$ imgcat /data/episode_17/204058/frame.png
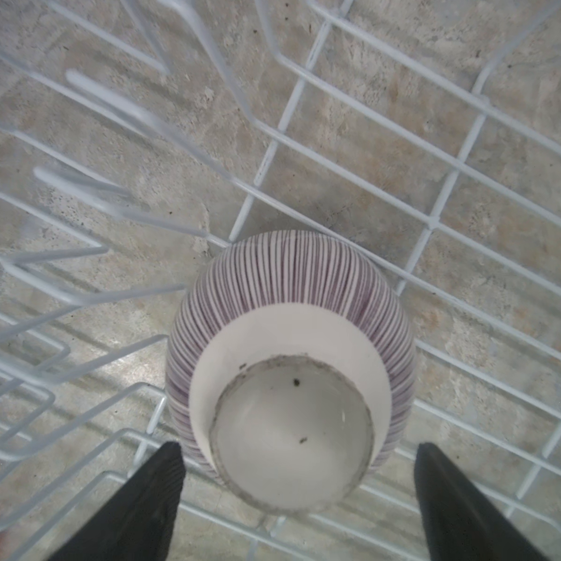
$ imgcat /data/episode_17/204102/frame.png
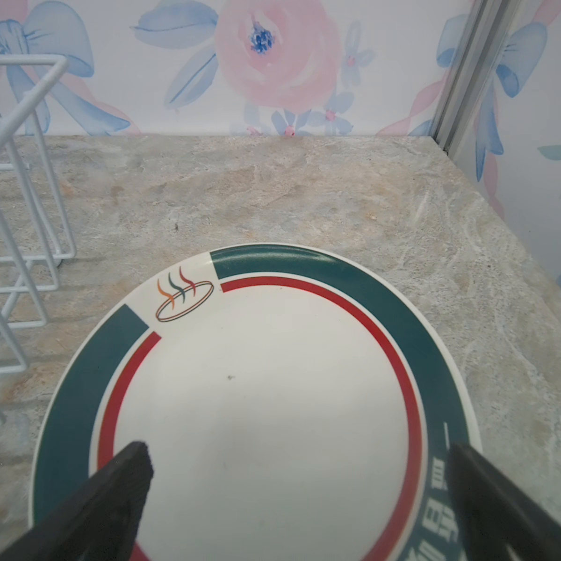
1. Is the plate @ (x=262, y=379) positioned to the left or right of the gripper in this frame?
Left.
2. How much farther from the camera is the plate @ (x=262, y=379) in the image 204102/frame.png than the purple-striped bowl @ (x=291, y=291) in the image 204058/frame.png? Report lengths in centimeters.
5.1 cm.
